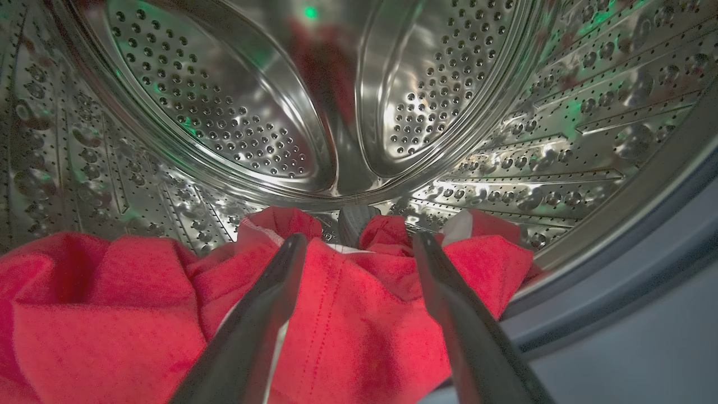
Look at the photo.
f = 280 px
* **viewer distance to the point at column 329, row 88 (millimetres):** 320
* **the point at column 267, row 78 camera depth (millimetres):** 315
* **estimated depth of the point at column 307, row 69 (millimetres):** 307
* **the point at column 235, row 26 camera depth (millimetres):** 273
* **the point at column 376, row 58 depth (from camera) (millimetres):** 304
